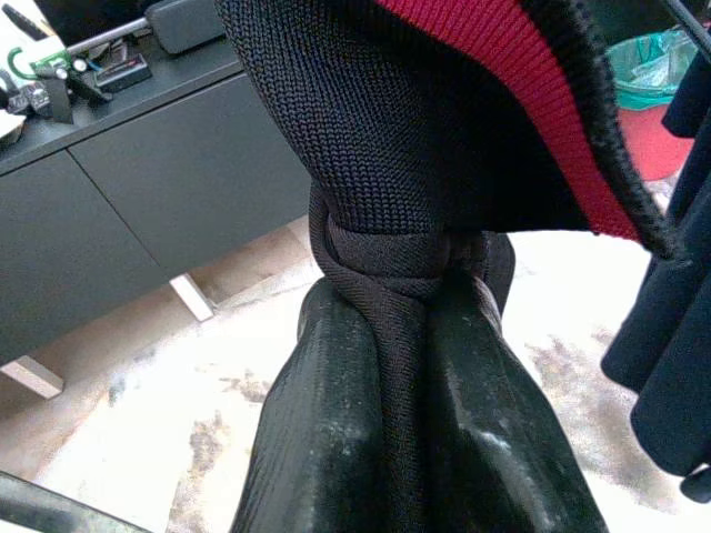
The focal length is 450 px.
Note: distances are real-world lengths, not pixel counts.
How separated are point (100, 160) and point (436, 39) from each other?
2.692 ft

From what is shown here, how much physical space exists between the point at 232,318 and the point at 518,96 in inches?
44.52

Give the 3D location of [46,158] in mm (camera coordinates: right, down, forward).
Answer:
(-497, -173, 711)

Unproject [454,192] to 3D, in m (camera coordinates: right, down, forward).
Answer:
(0.016, -0.012, 0.074)

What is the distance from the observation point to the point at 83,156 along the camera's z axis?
729mm

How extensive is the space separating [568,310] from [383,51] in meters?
0.963

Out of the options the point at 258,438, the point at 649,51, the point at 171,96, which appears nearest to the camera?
the point at 258,438

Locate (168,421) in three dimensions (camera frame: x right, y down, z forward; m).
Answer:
(-0.404, 0.329, 0.953)

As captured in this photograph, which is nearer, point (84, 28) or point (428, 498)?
point (428, 498)

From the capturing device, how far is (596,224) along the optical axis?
0.060 meters

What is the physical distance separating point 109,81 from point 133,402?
0.673 meters

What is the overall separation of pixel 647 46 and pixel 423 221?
4.067 ft

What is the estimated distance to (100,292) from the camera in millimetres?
885

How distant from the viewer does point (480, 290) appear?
2.98 inches

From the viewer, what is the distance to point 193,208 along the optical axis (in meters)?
0.854

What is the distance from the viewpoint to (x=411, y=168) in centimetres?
7.0

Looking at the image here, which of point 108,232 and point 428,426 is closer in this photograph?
point 428,426

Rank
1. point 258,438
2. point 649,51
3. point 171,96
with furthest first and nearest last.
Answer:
1. point 649,51
2. point 171,96
3. point 258,438

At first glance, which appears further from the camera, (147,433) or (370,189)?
(147,433)

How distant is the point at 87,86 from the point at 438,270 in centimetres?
87.4

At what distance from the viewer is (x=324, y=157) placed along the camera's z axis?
6.8 centimetres

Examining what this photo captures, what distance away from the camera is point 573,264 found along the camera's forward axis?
1.000m

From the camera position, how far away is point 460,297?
73 mm
